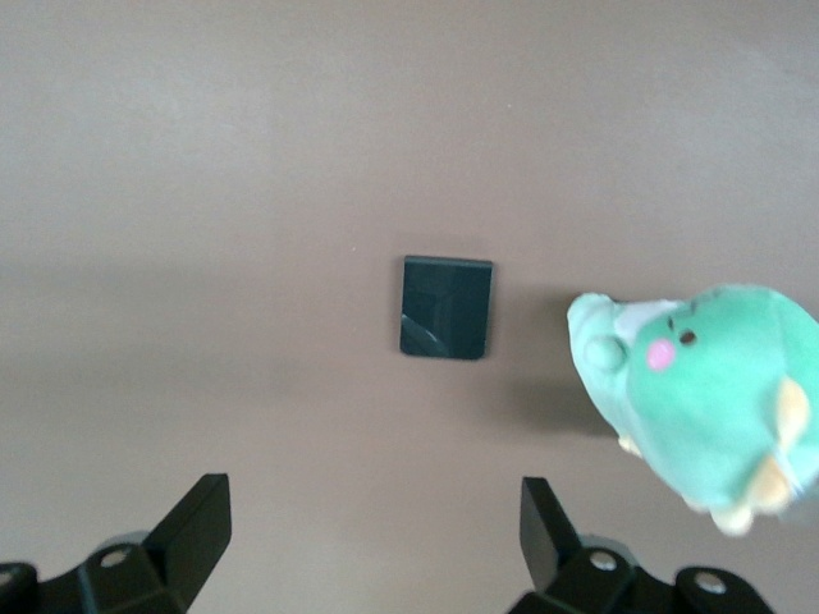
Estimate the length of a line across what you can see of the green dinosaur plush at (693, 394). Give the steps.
Physical span ≈ 12.0 cm
Edges: (693, 298), (693, 508)
Span in pixels = 508 − 298 = 210 px
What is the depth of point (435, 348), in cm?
42.3
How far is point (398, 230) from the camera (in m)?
0.409
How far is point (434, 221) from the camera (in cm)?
40.5
